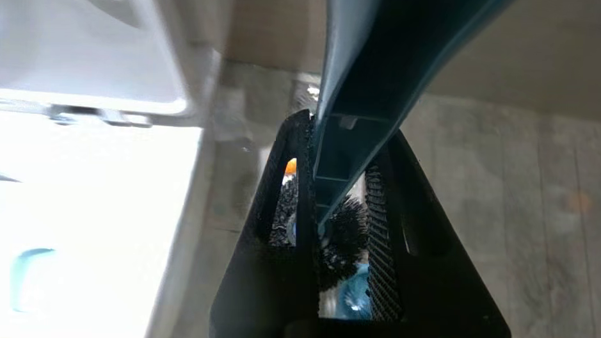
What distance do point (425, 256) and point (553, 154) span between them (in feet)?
3.024

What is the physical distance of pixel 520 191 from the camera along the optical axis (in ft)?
2.686

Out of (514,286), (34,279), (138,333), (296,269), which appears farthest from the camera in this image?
(514,286)

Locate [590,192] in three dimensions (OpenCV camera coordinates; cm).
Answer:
(58.8, 4.7, 83.2)

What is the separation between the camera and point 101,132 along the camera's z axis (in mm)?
390

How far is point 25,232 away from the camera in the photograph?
50.7cm

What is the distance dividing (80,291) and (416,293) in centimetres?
53.0

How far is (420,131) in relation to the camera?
84.2 cm

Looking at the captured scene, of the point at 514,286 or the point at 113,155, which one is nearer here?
the point at 113,155

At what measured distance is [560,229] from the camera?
31.50 inches

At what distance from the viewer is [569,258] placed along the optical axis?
0.782 metres

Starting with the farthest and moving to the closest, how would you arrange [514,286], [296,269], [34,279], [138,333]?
[514,286] > [34,279] > [138,333] > [296,269]

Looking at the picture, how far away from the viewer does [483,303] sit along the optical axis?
73 millimetres

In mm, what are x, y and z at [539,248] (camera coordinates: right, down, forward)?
(453, 150, 784)

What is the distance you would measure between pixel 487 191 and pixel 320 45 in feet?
1.428

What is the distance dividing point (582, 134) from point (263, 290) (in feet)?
3.320

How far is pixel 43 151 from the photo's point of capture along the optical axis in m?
0.383

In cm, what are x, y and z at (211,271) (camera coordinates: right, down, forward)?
(-16.2, 18.5, 76.1)

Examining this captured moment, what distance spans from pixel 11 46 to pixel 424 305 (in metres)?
0.342

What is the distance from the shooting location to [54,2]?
259 millimetres

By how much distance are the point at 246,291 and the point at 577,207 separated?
36.70 inches

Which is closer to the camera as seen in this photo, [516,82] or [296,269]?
[296,269]

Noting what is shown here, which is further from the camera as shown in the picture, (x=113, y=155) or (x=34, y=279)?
(x=34, y=279)
